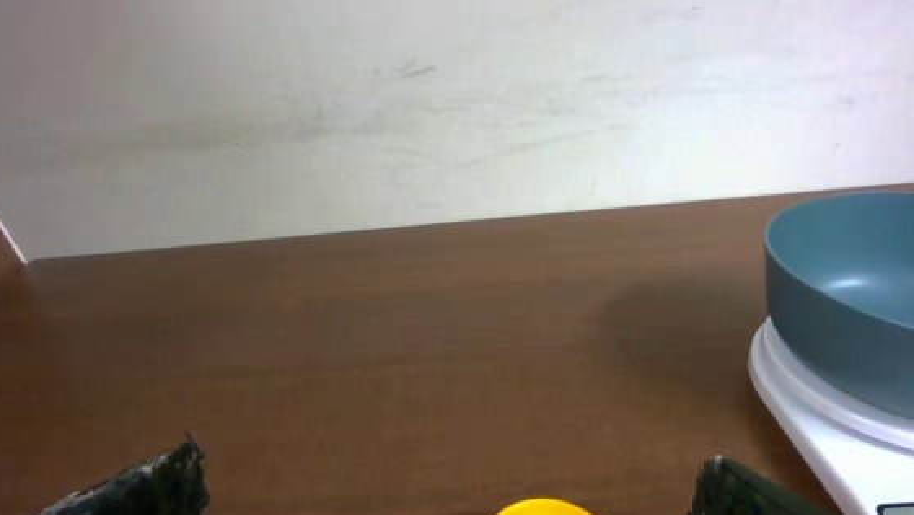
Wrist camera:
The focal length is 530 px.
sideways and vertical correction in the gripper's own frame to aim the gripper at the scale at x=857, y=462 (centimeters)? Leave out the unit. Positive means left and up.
(-19.8, -11.7)
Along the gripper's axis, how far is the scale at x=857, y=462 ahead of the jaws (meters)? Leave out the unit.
0.126
